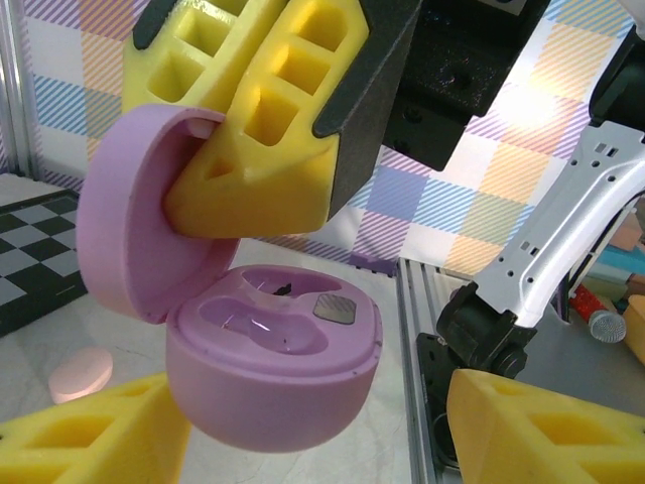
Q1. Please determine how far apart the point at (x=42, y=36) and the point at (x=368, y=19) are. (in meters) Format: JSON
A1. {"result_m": 0.787}

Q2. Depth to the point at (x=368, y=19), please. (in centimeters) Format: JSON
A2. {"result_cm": 8.1}

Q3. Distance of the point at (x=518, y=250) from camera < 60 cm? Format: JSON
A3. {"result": true}

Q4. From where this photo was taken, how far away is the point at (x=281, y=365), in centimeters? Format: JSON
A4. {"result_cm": 7.2}

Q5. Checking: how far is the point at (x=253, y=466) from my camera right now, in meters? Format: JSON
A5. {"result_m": 0.356}

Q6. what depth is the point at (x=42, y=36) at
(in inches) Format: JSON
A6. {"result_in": 25.4}

